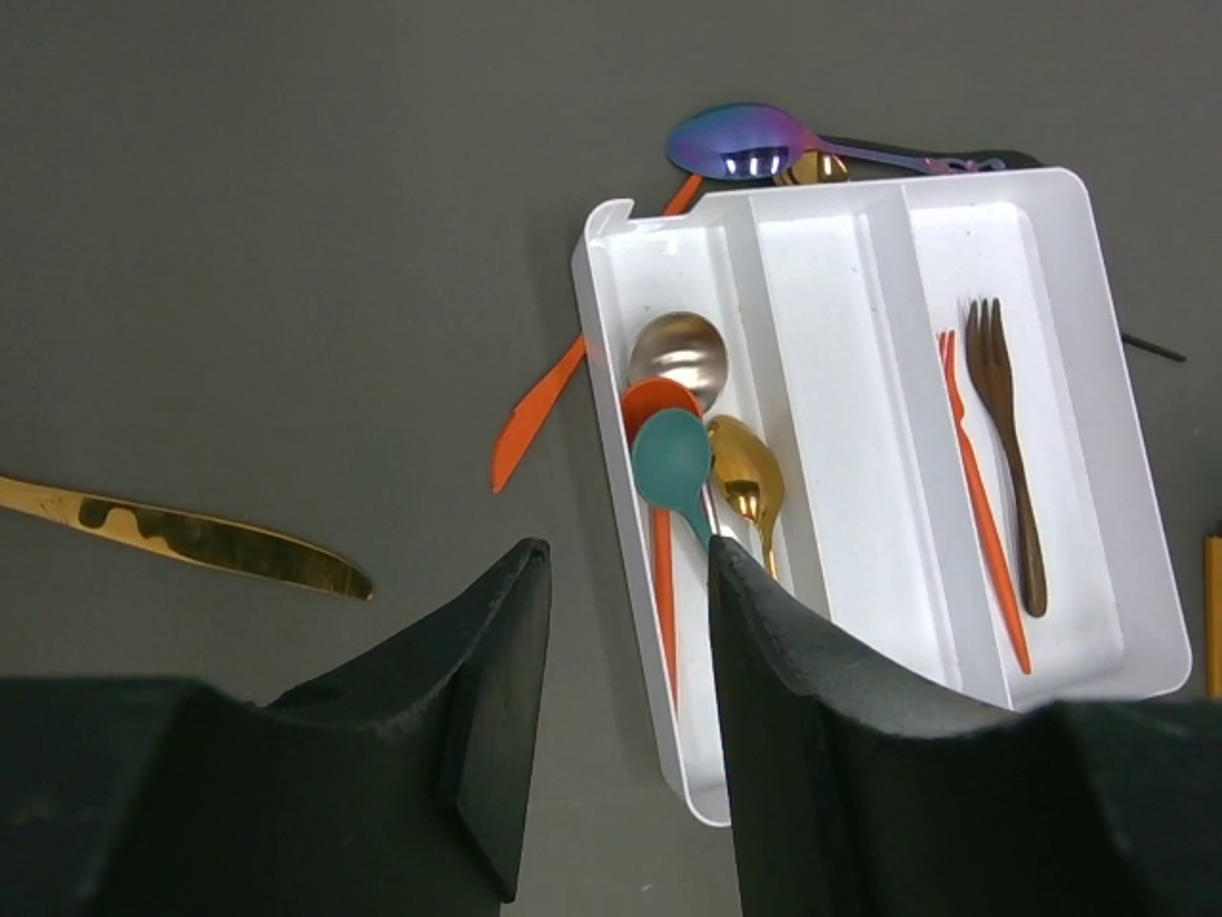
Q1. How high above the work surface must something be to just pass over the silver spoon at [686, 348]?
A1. 3.4 centimeters

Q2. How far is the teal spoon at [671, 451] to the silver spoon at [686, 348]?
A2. 4.7 centimeters

